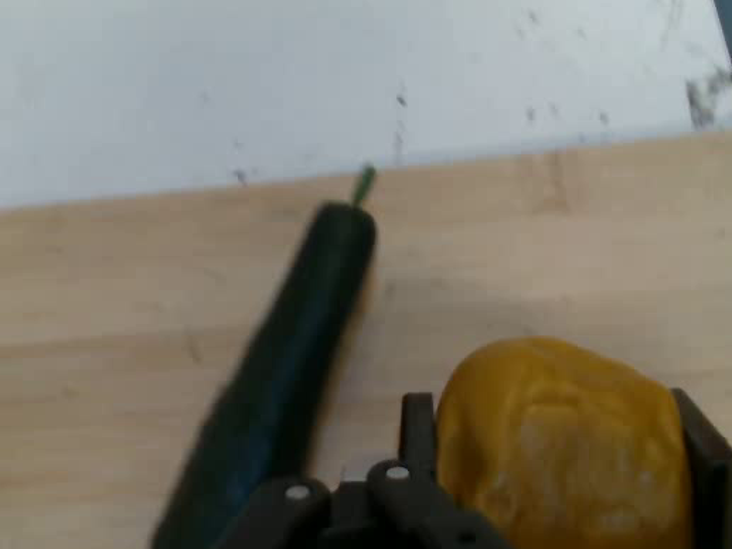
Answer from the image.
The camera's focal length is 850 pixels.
When you look at this picture and think about how far things are from the camera, which would you say is nearer, the dark green cucumber at (x=285, y=374) or the point at (x=4, y=539)?

the dark green cucumber at (x=285, y=374)

Tell me if the point at (x=656, y=160) is nearer to the camera than 0.1 m.

no

Who is nearer to the camera, the point at (x=702, y=436) or the point at (x=215, y=330)?

the point at (x=702, y=436)

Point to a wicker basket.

no wicker basket in this image

which of the point at (x=140, y=461) and the lumpy yellow vegetable at (x=564, y=453) does the camera see from farther away

the point at (x=140, y=461)

